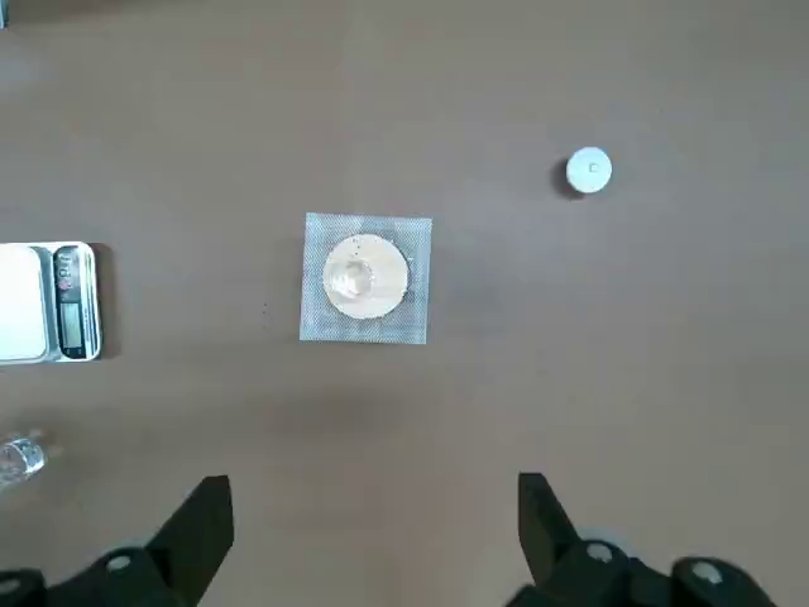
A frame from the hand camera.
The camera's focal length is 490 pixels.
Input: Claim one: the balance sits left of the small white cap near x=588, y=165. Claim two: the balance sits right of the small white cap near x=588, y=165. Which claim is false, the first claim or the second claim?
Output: The second claim
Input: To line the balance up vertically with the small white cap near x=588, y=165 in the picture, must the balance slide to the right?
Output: Yes
